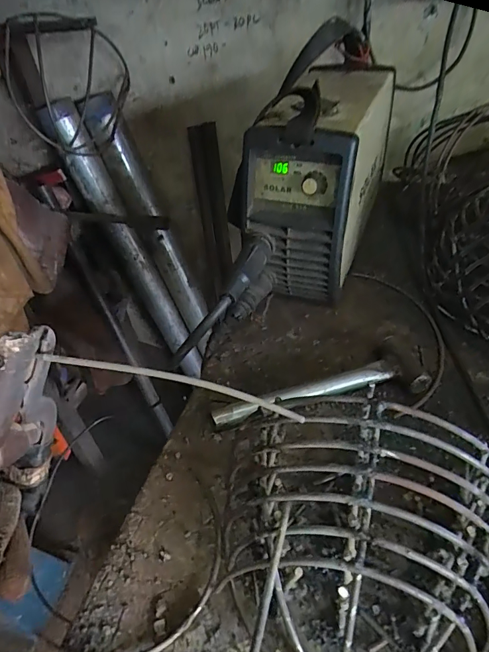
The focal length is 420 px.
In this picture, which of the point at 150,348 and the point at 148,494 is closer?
the point at 148,494

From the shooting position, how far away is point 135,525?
0.386 meters

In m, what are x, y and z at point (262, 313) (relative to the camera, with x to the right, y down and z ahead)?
(0.026, -0.017, 0.595)

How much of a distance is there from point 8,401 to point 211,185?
84.6cm

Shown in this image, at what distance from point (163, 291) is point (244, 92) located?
1.769ft

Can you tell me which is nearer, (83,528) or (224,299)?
(224,299)

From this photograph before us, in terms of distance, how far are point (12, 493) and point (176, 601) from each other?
156 mm

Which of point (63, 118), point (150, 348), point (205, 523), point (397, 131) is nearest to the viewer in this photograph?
point (205, 523)

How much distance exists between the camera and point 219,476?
1.385 feet

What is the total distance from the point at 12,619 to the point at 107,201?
106.5 cm

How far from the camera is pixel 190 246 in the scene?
3.936ft

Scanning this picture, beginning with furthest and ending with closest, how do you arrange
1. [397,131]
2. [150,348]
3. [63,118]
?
[150,348]
[63,118]
[397,131]

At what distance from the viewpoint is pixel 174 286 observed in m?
1.148

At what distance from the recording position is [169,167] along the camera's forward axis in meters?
1.109

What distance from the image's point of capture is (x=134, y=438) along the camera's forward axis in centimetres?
137.1

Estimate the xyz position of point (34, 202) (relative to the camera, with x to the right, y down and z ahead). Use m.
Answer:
(-0.391, -0.231, 0.788)

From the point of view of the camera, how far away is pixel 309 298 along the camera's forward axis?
59.5 cm

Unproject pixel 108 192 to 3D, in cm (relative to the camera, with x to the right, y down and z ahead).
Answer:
(-32.9, -32.3, 102.1)

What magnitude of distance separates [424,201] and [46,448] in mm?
616

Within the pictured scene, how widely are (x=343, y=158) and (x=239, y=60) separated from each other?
20.01 inches

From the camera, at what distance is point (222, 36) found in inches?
33.08

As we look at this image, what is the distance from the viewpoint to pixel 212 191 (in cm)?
102.3

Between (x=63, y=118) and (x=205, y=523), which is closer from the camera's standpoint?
(x=205, y=523)
